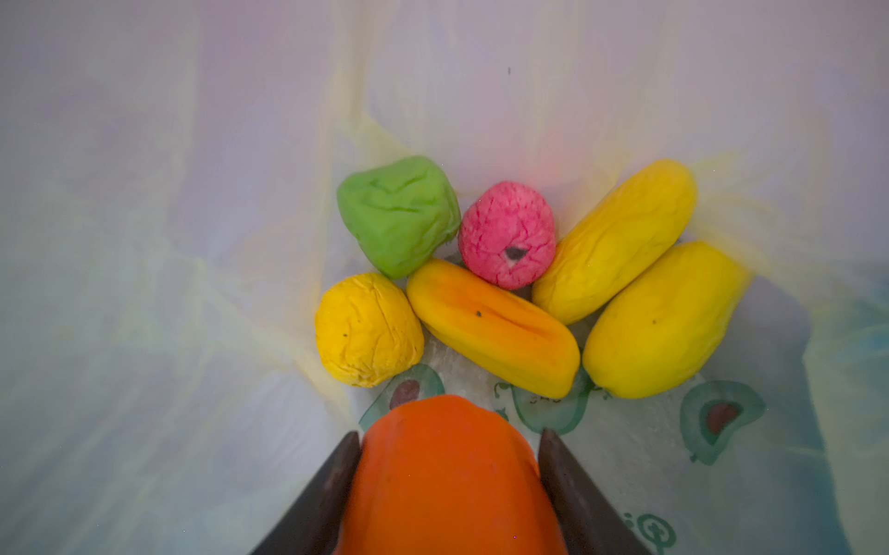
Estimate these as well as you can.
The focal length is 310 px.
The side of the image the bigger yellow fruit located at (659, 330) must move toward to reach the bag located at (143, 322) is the left.
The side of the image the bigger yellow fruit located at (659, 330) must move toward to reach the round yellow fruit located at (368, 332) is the left.
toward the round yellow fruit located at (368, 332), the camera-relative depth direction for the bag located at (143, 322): closer
